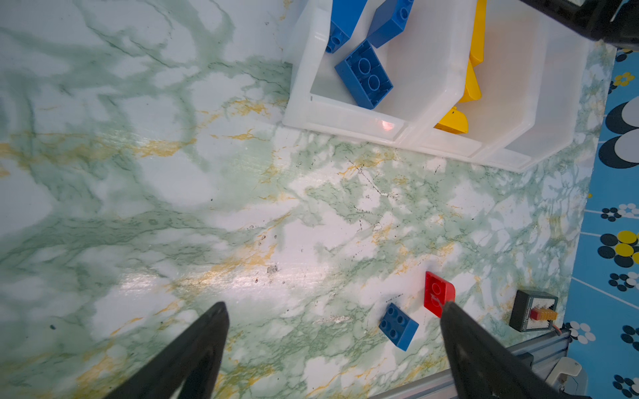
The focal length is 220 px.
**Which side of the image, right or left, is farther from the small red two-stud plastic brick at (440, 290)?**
left

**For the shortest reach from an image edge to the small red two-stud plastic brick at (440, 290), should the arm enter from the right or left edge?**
right

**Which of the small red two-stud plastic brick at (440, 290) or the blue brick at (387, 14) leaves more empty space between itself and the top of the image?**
the small red two-stud plastic brick

